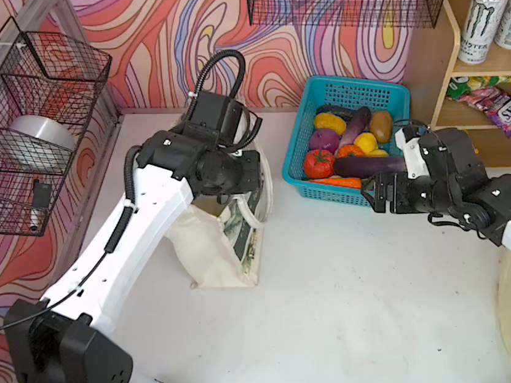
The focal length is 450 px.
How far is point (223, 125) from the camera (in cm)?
61.8
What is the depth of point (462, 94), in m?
0.963
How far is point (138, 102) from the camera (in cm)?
126.4
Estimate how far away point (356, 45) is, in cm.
114.9
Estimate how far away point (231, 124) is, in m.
0.629
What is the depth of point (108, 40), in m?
1.104
